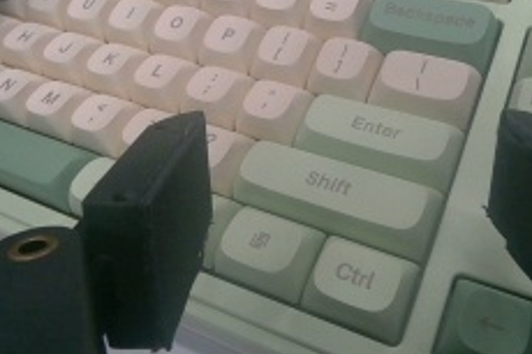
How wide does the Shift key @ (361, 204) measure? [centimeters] The Shift key @ (361, 204): about 1.6 centimeters.
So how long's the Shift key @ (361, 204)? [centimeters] About 4.9 centimeters.
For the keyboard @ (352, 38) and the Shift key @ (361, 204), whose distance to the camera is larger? The keyboard lies farther out.
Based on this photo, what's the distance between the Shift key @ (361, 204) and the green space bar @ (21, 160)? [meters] Around 0.098 meters.
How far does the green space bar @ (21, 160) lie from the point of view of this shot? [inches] The camera is 5.6 inches from the green space bar @ (21, 160).
